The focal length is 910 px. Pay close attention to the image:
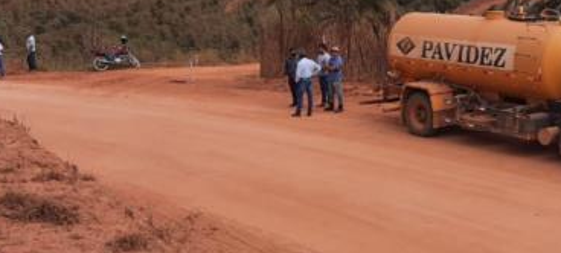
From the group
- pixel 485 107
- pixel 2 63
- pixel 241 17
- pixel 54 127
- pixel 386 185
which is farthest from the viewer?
pixel 241 17

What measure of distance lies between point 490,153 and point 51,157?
789 cm

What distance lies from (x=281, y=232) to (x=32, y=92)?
16.3m

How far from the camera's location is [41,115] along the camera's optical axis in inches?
872

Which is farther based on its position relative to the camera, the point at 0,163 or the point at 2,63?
the point at 2,63

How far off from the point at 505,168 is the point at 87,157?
7.50m

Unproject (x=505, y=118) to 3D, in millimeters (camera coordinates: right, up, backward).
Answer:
(4044, 143, -16157)

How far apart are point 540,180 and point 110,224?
7.48 m

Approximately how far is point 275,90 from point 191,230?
13.1m

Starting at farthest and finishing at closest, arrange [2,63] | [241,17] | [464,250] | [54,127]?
[241,17]
[2,63]
[54,127]
[464,250]

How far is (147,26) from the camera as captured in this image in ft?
169

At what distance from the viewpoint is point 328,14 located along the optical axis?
2535 centimetres

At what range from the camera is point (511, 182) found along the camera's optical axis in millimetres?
14246

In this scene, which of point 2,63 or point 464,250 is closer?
point 464,250

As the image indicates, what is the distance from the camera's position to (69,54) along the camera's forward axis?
44593 mm

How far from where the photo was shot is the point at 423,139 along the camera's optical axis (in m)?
17.8

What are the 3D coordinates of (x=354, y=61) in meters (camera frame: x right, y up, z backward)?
(2.01, 1.76, -24.80)

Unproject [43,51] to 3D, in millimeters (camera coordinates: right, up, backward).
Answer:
(-11407, 3700, -46169)

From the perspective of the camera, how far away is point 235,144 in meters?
17.9

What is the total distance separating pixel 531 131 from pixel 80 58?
2780cm

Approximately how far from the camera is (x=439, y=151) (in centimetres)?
1673

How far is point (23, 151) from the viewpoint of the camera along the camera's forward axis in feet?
40.3

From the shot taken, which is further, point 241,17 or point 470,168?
point 241,17
